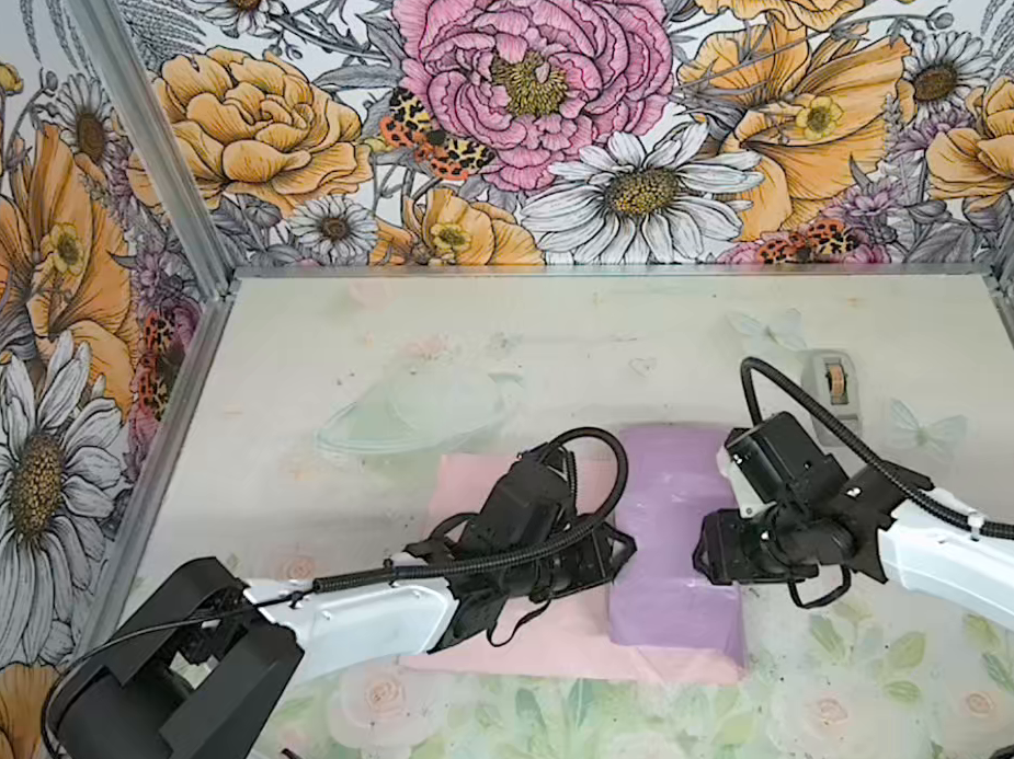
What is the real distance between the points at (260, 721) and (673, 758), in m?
0.480
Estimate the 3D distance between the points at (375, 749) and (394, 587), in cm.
32.4
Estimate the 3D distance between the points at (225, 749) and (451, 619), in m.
0.207
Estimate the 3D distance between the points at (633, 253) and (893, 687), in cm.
69.6
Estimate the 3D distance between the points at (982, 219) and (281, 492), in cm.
104.9
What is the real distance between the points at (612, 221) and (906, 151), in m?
0.415
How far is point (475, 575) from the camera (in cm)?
67.7
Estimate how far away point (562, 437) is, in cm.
81.5
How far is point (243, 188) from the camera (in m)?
1.179
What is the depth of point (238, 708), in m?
0.442
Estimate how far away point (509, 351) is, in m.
1.154
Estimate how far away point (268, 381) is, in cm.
111.4
